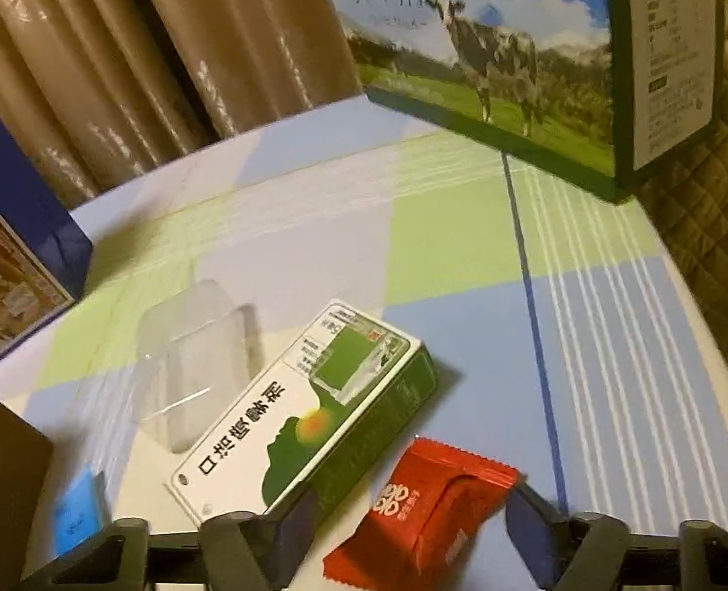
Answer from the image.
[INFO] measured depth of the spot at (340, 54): 128 cm
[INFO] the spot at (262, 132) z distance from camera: 48 cm
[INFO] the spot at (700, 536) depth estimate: 7 cm
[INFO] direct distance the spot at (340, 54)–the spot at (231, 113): 35 cm
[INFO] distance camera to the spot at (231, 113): 136 cm
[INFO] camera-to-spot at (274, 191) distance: 38 cm
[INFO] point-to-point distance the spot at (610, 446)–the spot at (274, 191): 30 cm
